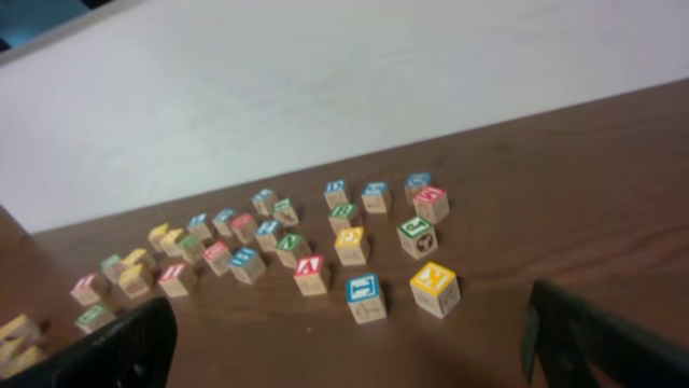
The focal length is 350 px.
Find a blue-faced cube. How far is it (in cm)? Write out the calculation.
Position in the image: (248, 267)
Opposite edges: (237, 251), (255, 279)
Size in the image = sqrt((255 - 237)^2 + (279 - 251)^2) = 33 px
True size: about 4.3 cm
Distance = focal length * true size / size in the image = 350 * 4.3 / 33 = 45.6 cm
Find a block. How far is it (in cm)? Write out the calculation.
Position in the image: (434, 283)
Opposite edges: (418, 272), (454, 305)
Size in the image = sqrt((454 - 418)^2 + (305 - 272)^2) = 49 px
True size: about 4.1 cm
Distance = focal length * true size / size in the image = 350 * 4.1 / 49 = 29.3 cm
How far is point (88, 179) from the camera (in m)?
0.776
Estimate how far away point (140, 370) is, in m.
0.082
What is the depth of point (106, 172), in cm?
75.9
